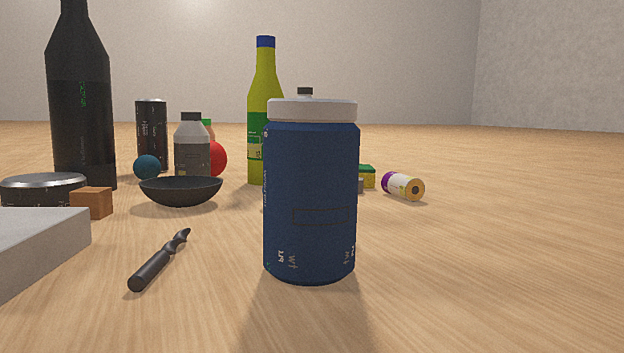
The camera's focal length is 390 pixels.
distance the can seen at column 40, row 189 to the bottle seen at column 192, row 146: 20 cm
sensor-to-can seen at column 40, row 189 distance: 42 cm
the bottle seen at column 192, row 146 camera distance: 57 cm
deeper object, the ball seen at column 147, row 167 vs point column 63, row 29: The ball seen at column 147, row 167
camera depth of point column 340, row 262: 27 cm
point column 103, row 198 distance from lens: 42 cm
